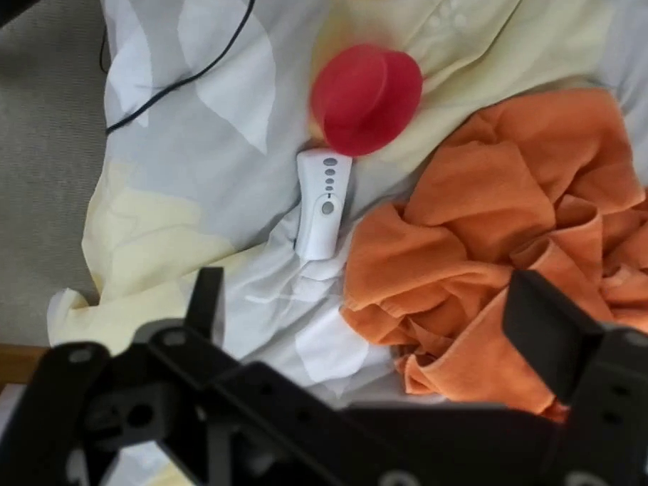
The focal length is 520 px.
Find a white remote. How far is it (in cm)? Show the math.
Pixel: (325, 166)
Opposite edges: (321, 259), (324, 148)
Apparent size = √((324 − 321)² + (259 − 148)²) = 111 px
Physical size ≈ 13.0 cm
Distance = focal length × physical size ÷ apparent size = 520 × 13.0 ÷ 111 = 60.9 cm
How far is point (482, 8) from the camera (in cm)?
56.0
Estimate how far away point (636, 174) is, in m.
0.646
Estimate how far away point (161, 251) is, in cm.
60.2
